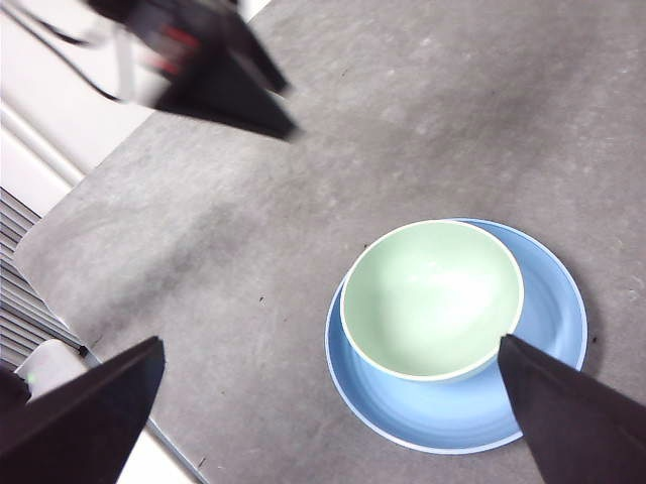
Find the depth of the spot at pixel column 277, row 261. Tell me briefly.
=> Around 49.4 centimetres.
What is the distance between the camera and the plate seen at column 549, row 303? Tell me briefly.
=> 35.2 centimetres, roughly.
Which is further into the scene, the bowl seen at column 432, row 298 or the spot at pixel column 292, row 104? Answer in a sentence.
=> I'd go with the spot at pixel column 292, row 104.
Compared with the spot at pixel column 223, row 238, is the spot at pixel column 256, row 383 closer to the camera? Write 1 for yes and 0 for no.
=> 1
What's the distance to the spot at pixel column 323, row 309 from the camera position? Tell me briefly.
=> Close to 43.5 centimetres.
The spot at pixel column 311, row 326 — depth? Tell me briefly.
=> Depth: 43.0 centimetres.
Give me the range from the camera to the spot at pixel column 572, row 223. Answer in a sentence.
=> The camera is 39.3 centimetres from the spot at pixel column 572, row 223.
